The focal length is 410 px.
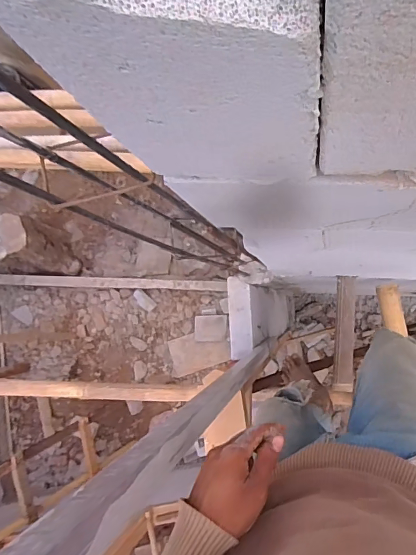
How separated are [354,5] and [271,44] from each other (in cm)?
3.5

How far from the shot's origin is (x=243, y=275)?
127.3 centimetres

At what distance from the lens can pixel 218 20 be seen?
151mm

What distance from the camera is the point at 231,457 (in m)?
0.425

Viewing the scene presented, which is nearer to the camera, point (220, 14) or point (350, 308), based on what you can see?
point (220, 14)

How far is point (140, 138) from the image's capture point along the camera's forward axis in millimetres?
278

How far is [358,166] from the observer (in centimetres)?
27.7

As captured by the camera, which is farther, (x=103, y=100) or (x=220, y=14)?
(x=103, y=100)

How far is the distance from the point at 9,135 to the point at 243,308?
102.7cm

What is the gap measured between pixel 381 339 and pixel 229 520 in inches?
20.24

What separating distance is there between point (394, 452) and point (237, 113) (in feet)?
1.635

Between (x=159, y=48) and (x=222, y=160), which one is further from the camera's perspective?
(x=222, y=160)

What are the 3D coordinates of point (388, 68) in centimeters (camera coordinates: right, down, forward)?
(7.9, -9.0, 16.1)

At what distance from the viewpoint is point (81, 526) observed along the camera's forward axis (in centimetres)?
30.3

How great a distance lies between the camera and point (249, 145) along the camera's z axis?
0.874ft

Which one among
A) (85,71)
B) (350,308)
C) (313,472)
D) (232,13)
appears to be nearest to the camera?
(232,13)

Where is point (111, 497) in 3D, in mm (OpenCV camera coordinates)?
(-64, 166, 339)

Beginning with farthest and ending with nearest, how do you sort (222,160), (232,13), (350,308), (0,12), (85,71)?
1. (350,308)
2. (222,160)
3. (85,71)
4. (0,12)
5. (232,13)

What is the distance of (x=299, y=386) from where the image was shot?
0.944 metres

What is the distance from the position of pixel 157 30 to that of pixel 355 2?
0.074 metres

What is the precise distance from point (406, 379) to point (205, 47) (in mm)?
623

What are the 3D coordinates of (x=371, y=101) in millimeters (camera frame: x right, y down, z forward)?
(83, -88, 191)

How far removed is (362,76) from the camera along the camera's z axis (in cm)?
17.0
